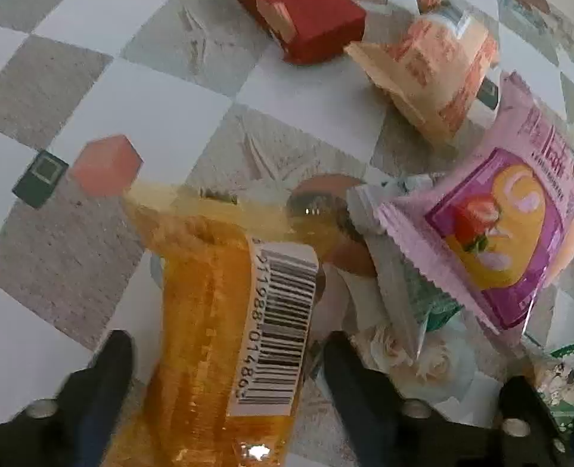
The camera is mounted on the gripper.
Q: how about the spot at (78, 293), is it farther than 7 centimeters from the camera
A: Yes
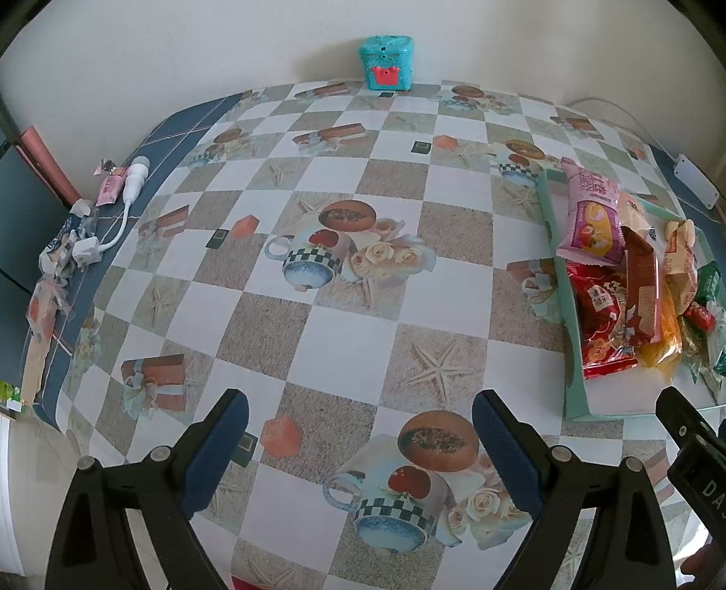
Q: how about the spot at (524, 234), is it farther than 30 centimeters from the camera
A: No
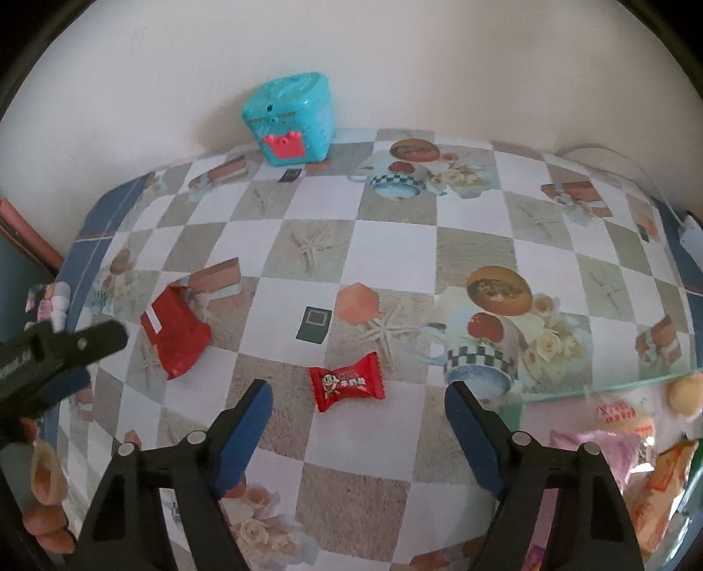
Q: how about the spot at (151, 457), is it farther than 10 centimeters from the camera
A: No
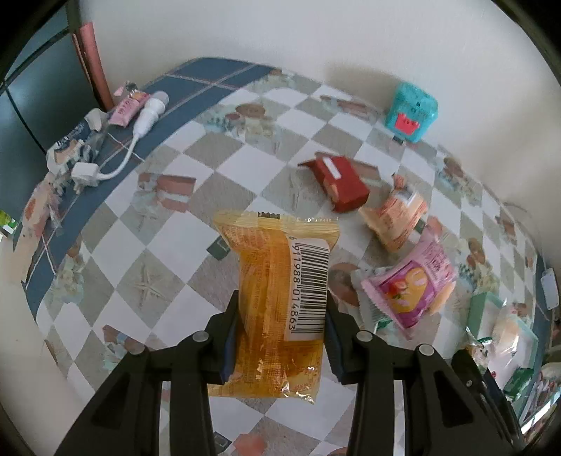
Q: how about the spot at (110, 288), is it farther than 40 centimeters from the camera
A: No
